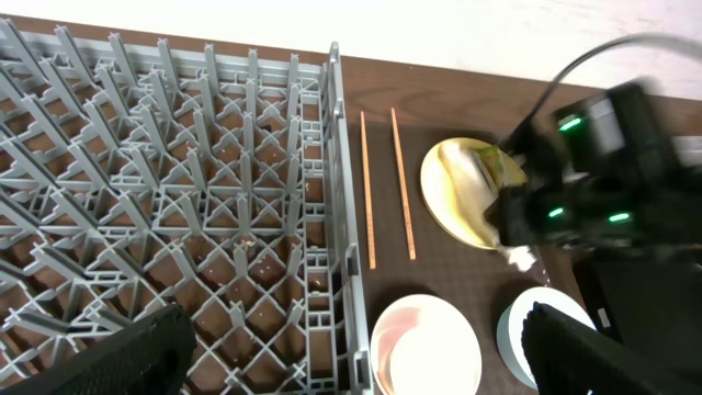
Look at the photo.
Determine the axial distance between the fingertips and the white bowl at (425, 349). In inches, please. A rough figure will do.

8 inches.

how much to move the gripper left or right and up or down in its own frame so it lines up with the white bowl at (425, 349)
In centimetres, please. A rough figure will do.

8 centimetres right, 26 centimetres down.

